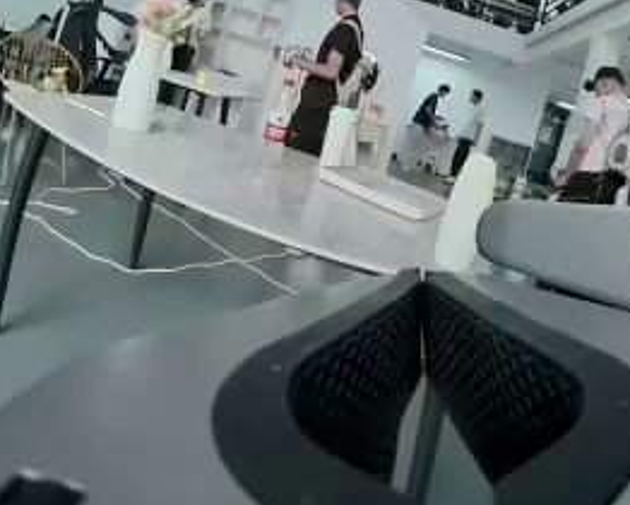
Out of pixel (236, 18) and pixel (597, 3), closest to the camera is pixel (597, 3).
Seen from the camera, of pixel (135, 215) and pixel (99, 87) the further one is pixel (99, 87).
Pixel (578, 30) lies at roughly 2.84 m from the camera.
